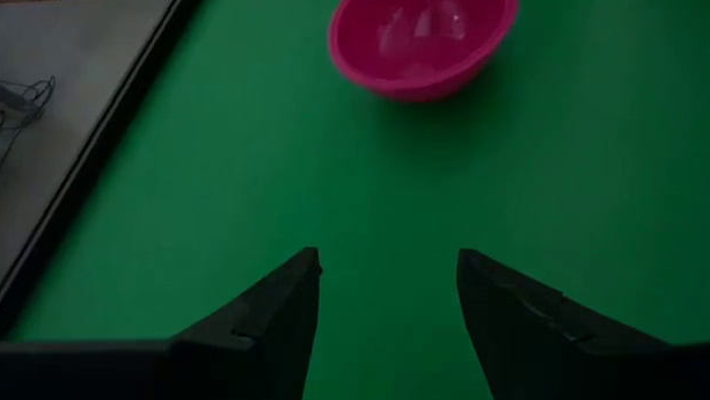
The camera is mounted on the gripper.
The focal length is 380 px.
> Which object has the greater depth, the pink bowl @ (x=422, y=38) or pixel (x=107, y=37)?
Pixel (x=107, y=37).
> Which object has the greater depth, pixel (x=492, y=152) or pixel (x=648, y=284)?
Pixel (x=492, y=152).
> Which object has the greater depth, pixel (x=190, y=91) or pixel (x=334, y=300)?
Pixel (x=190, y=91).
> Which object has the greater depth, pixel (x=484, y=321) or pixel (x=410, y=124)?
Pixel (x=410, y=124).
